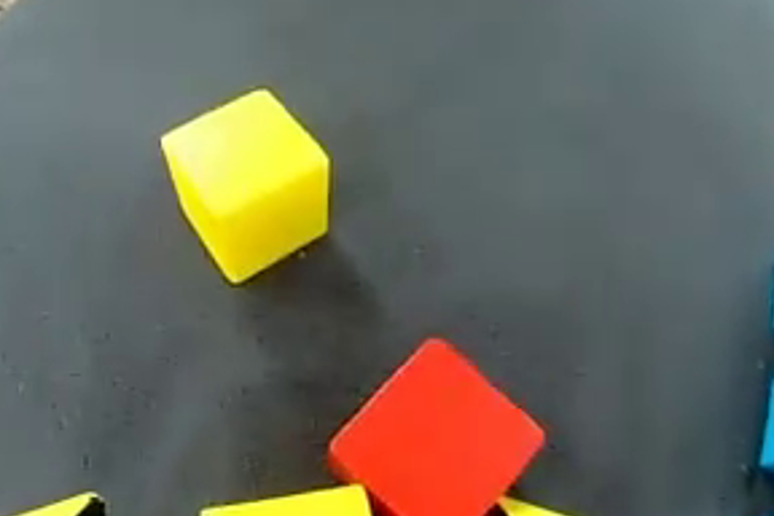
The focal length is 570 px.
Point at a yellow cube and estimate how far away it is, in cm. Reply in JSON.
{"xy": [251, 173], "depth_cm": 12.1}
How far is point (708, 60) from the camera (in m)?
0.186
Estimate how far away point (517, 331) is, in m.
0.135
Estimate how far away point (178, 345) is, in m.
0.136
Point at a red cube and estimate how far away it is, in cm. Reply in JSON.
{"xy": [436, 444], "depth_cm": 9.5}
